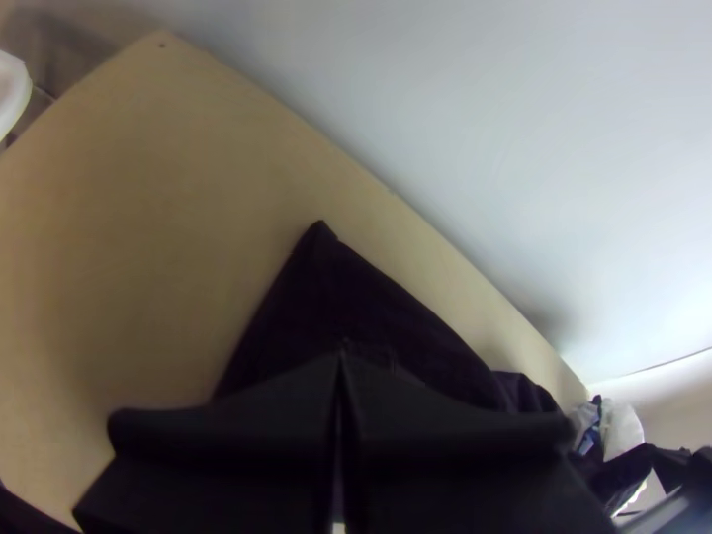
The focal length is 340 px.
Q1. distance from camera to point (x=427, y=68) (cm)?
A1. Approximately 36.3 cm

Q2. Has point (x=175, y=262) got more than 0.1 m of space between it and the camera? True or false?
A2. True

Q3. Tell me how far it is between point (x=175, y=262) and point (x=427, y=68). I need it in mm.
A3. Approximately 355 mm

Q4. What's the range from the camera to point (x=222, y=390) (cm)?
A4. Approximately 20.2 cm

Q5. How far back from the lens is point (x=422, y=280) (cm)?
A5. Approximately 38.7 cm

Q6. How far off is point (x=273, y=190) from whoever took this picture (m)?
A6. Approximately 0.291 m

